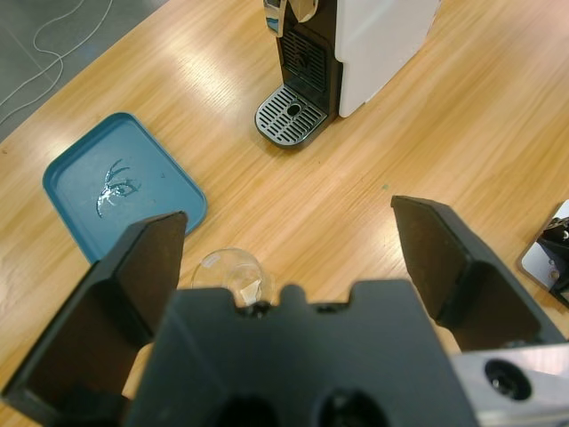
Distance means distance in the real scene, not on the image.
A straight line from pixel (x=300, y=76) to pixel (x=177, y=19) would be 305 millimeters long.
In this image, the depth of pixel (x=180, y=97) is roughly 413 millimeters.
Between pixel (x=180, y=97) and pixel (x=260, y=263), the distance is 296 millimeters.
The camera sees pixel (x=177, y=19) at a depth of 459 millimeters.
